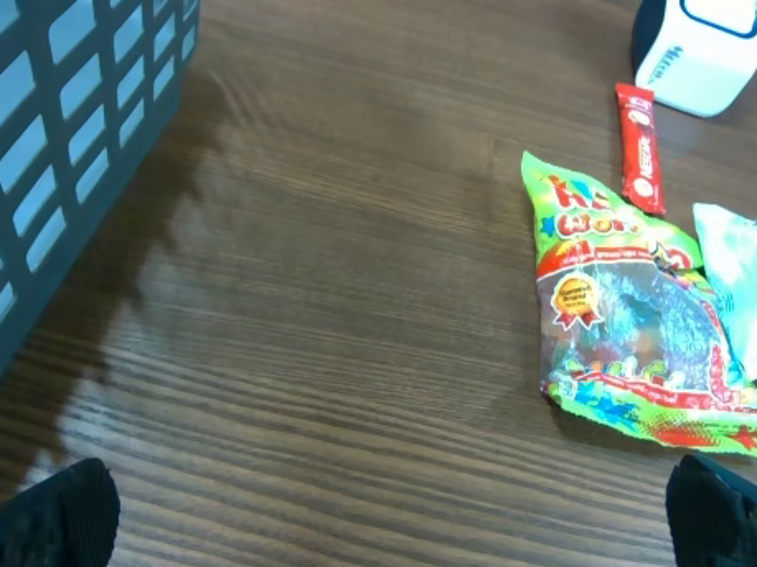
The packet at (642, 371) length?
183 mm
